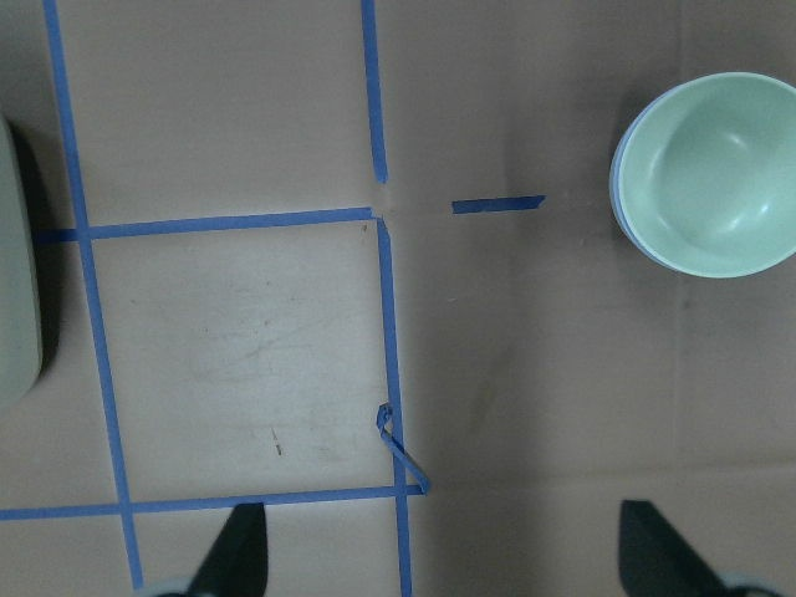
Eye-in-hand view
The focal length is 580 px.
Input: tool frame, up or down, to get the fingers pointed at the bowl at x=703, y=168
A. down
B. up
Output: B. up
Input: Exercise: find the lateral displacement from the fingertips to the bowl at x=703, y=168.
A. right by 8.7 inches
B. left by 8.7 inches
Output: A. right by 8.7 inches
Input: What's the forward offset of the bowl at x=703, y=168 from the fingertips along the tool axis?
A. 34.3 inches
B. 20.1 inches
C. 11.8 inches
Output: C. 11.8 inches
